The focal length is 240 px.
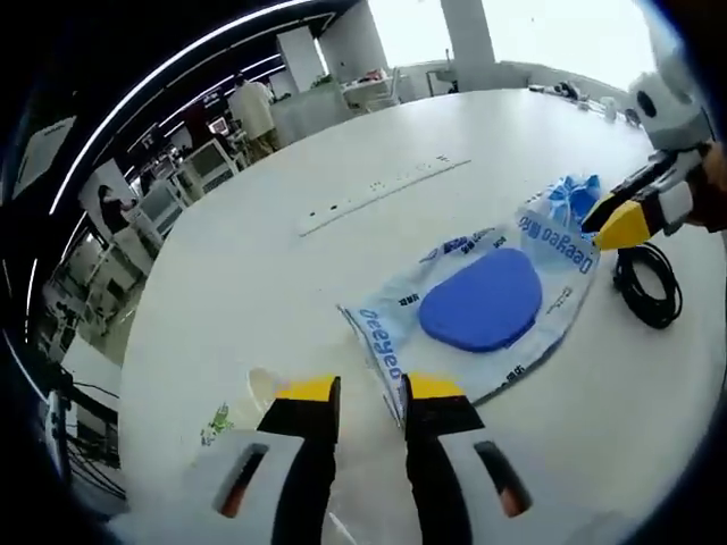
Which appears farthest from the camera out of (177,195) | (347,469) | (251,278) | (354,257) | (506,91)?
(177,195)

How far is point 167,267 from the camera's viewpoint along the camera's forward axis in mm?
409

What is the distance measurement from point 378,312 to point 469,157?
0.318 m

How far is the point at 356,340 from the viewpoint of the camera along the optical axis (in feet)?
0.615

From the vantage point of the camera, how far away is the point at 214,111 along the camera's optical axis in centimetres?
203.1

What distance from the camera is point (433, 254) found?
212 mm

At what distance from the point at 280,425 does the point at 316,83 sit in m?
3.748

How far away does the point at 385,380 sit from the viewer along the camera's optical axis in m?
0.147

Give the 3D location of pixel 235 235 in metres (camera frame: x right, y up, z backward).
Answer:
(-0.241, 0.060, -0.374)

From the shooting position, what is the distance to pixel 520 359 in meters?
0.129

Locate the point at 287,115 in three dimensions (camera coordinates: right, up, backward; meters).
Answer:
(-0.498, 0.924, -1.154)

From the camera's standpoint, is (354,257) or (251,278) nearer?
(354,257)

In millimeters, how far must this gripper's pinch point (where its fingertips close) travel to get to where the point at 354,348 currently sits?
61

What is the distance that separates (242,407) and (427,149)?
0.459 meters

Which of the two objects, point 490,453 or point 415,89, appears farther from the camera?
point 415,89

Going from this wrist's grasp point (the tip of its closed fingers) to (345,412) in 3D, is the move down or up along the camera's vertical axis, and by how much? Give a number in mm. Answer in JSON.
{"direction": "down", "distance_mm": 52}

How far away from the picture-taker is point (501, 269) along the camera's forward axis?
7.08 inches

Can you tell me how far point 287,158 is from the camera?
23.94 inches

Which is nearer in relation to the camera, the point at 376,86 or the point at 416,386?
the point at 416,386

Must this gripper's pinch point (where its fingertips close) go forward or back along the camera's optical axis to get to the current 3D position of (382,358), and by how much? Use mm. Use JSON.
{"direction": "forward", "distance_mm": 31}

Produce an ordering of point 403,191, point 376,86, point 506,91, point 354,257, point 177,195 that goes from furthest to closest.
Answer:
point 376,86 > point 177,195 > point 506,91 > point 403,191 > point 354,257

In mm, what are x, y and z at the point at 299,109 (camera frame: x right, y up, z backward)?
(-429, 954, -1150)

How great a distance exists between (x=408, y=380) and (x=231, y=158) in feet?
8.457

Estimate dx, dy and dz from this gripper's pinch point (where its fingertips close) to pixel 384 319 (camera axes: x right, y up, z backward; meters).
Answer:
(0.012, 0.013, -0.051)

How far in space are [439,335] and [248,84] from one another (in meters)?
2.700

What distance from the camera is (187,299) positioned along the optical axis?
29.5 centimetres
